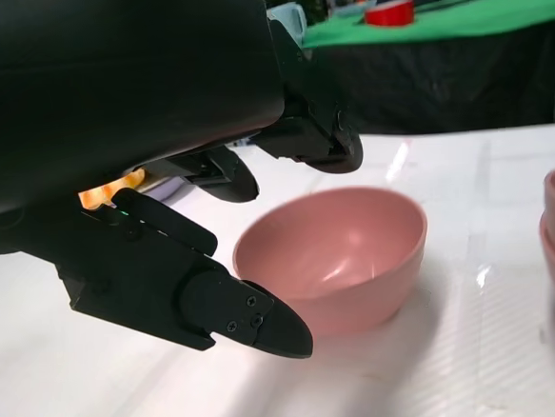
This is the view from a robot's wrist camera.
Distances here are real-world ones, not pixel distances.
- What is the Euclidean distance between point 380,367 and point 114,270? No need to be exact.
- 165 mm.
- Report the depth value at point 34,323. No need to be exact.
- 342 mm.
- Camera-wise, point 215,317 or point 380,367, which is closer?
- Point 215,317.
